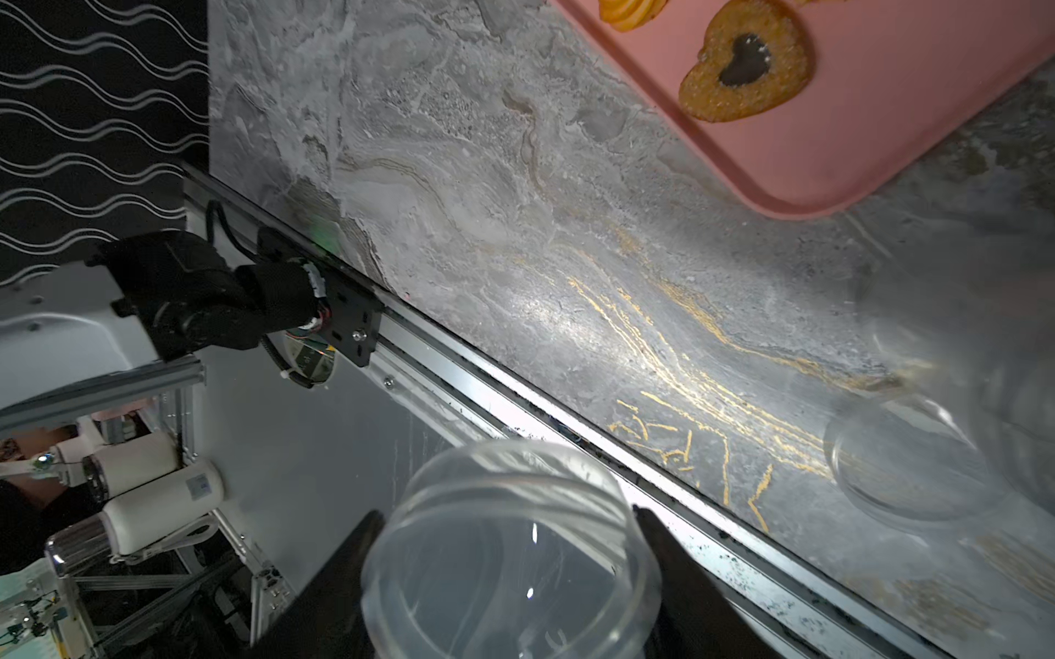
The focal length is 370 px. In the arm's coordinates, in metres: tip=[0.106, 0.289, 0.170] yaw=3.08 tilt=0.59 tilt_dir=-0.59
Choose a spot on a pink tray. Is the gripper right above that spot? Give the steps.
Pink tray: pixel (917, 62)
Going straight down, the gripper lands at: (642, 365)
Error right in the picture ≈ 0.103 m
Error up in the picture ≈ 0.140 m
Picture right, in the arm's axes = (cos(yaw), sin(yaw)) = (cos(3.08), sin(3.08)) = (-0.998, 0.062)
Picture up, in the arm's axes = (-sin(yaw), cos(yaw)) = (-0.062, -0.998)
Move = error right × picture right + error up × picture up = 0.103 × (-0.998, 0.062) + 0.140 × (-0.062, -0.998) = (-0.111, -0.133) m
Target = tip + move = (0.106, 0.289) + (-0.111, -0.133) = (-0.005, 0.156) m
Distance to move = √((-0.111)² + (-0.133)²) = 0.173 m
Lined up (within 0.02 m)? 0.173 ≥ 0.02, so no
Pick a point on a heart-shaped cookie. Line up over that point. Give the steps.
Heart-shaped cookie: pixel (753, 70)
Going straight down, the gripper lands at: (642, 365)
Error right in the picture ≈ 0.044 m
Error up in the picture ≈ 0.145 m
Picture right, in the arm's axes = (cos(yaw), sin(yaw)) = (cos(3.08), sin(3.08)) = (-0.998, 0.062)
Picture up, in the arm's axes = (-sin(yaw), cos(yaw)) = (-0.062, -0.998)
Move = error right × picture right + error up × picture up = 0.044 × (-0.998, 0.062) + 0.145 × (-0.062, -0.998) = (-0.053, -0.142) m
Target = tip + move = (0.106, 0.289) + (-0.053, -0.142) = (0.053, 0.147) m
Distance to move = √((-0.053)² + (-0.142)²) = 0.152 m
Lined up to begin with (within 0.02 m)? 0.152 ≥ 0.02, so no
